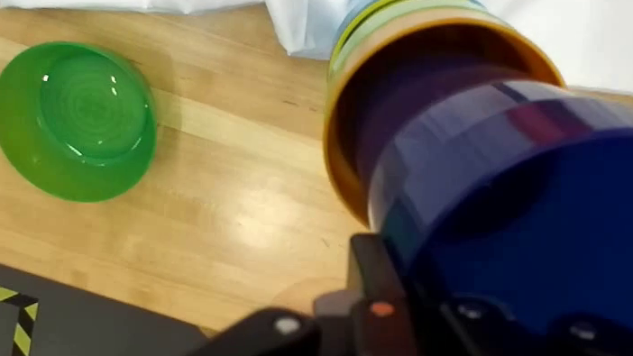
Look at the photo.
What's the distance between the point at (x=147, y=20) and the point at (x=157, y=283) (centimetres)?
22.6 cm

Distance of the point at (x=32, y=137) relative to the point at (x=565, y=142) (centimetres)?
44.3 cm

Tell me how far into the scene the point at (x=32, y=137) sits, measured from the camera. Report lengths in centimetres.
49.4 cm

